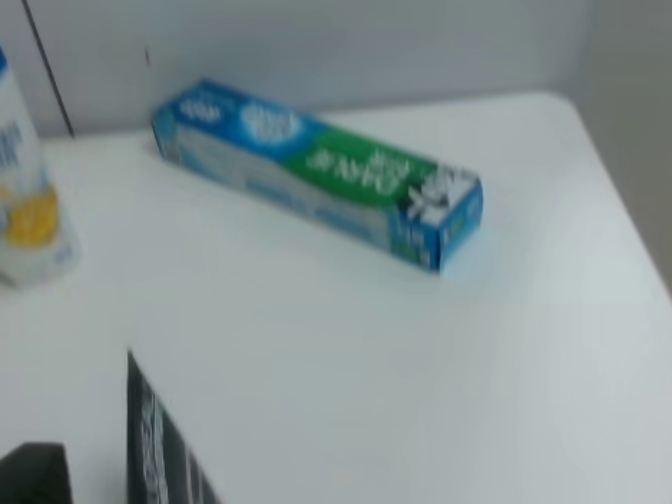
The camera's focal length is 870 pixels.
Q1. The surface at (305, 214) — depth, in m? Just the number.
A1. 0.596

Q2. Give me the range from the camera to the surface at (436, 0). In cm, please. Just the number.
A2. 64.2

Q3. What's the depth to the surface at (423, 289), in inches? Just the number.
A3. 21.5

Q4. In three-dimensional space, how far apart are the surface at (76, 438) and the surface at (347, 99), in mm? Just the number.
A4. 346

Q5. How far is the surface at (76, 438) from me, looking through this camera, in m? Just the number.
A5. 0.480

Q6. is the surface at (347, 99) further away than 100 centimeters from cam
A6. No

